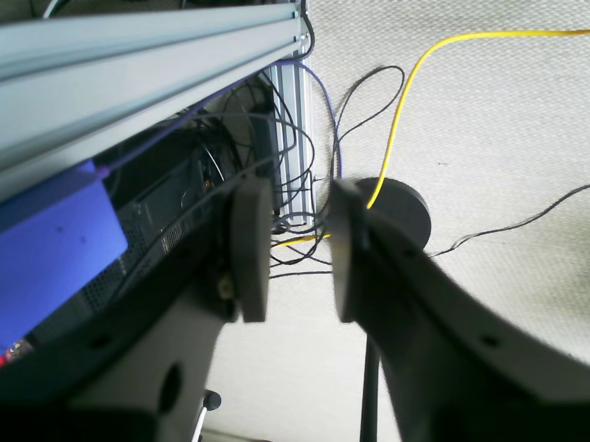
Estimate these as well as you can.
1. Work out whether the surface at (528, 146) or the surface at (102, 248) is the more distant one.
A: the surface at (528, 146)
B: the surface at (102, 248)
A
2. Compare the surface at (570, 387) with the surface at (582, 126): which one is closer to the camera?
A: the surface at (582, 126)
B: the surface at (570, 387)
B
3. Tell me the distance from the viewpoint to the surface at (519, 72).
A: 520 mm
B: 881 mm
A
